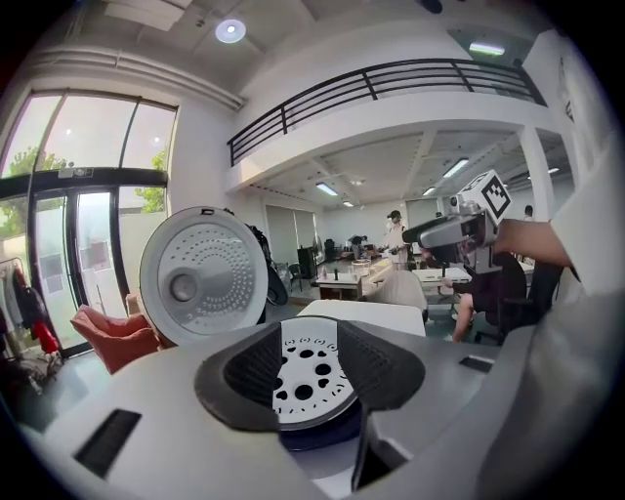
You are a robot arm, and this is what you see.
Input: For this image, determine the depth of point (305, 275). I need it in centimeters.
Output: 447.9 cm.
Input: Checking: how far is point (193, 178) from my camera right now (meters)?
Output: 2.174 m.
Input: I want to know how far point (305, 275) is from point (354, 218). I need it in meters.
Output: 2.776 m.
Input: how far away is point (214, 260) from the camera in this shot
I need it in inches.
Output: 10.1 in.
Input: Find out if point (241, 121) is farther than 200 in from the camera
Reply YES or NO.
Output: NO.
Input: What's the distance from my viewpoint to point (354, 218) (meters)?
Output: 5.231 m.
